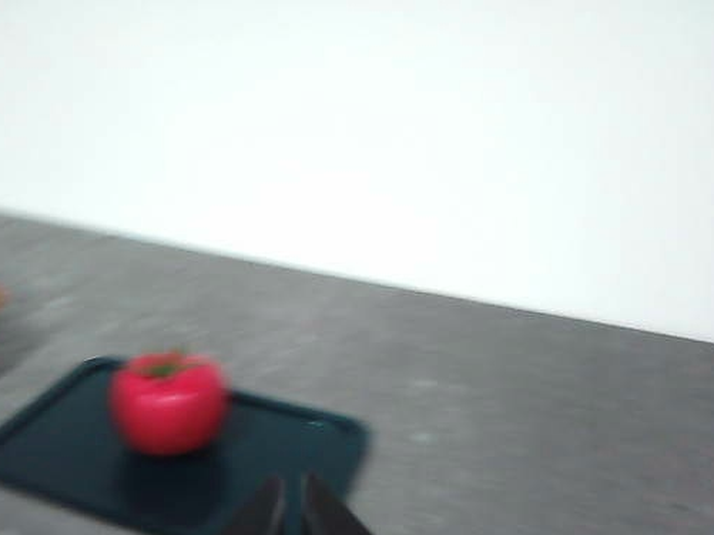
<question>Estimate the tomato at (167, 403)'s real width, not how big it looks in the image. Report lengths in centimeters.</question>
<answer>8.4 cm.</answer>
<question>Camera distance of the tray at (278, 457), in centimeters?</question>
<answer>48.2 cm.</answer>
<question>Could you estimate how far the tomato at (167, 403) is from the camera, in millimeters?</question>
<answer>443 mm.</answer>
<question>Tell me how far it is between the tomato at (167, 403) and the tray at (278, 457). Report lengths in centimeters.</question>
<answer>9.6 cm.</answer>
